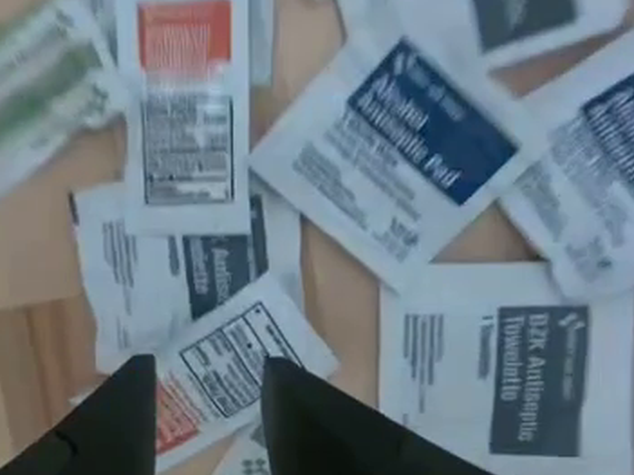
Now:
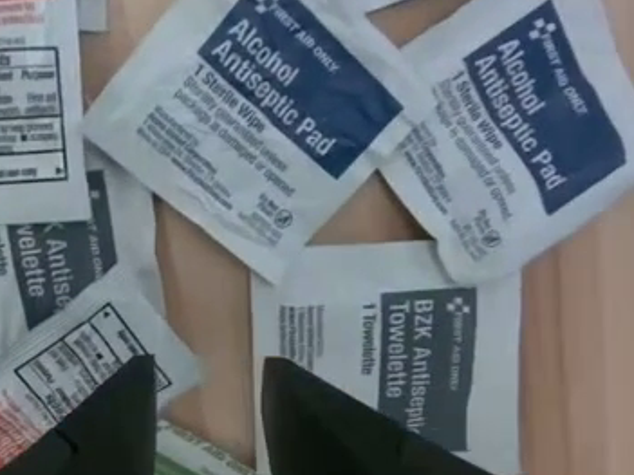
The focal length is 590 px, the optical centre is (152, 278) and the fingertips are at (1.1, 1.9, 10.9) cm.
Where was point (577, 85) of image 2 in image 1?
out of view
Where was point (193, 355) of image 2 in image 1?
[329, 349]
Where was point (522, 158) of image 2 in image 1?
out of view
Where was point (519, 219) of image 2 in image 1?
[631, 246]
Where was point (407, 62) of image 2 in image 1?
[525, 110]
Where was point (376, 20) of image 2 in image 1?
[499, 77]
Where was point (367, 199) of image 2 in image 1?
[487, 225]
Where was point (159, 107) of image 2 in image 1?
[311, 145]
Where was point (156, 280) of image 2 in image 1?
[299, 285]
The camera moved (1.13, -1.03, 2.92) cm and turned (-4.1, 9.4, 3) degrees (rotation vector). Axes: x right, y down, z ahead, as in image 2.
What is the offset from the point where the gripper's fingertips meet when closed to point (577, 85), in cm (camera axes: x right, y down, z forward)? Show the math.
In image 1: out of view, so can't triangulate
Depth ≈ 11.2 cm
Right of the camera = (x − centre x) × depth ÷ focal length = (577 − 152) × 11.2 ÷ 590 = 8.1 cm
Down from the camera = (y − centre y) × depth ÷ focal length = (85 − 278) × 11.2 ÷ 590 = -3.7 cm
Offset = (right, down, depth) − fingertips = (8.1, -3.7, 11.2) − (1.1, 1.9, 10.9) = (7.0, -5.6, 0.3) cm
Between the fingers? no
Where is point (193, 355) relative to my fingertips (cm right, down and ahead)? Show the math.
In image 1: (329, 349)
Lens distortion: small
With the camera's turn undone = (329, 349) rotated by (4.1, -9.4, -3) degrees = (229, 298)
Parallax in y = 298 − 355 = -57 px
Pixels from centre = 298 − 278 = 20 px
Depth = (focal length × move down − pixels from centre × move ahead) ÷ parallax = (590 × (-1.03) − 20 × 2.92) ÷ (-57) = (-607.7 − 58.4) ÷ (-57) = -666.1 ÷ (-57) = 11.7 cm
Right of the camera = (x − centre x) × depth ÷ focal length = (193 − 152) × 11.7 ÷ 590 = 0.8 cm
Down from the camera = (y − centre y) × depth ÷ focal length = (355 − 278) × 11.7 ÷ 590 = 1.5 cm
Offset = (right, down, depth) − fingertips = (0.8, 1.5, 11.7) − (1.1, 1.9, 10.9) = (-0.3, -0.4, 0.8) cm
Between the fingers? maybe
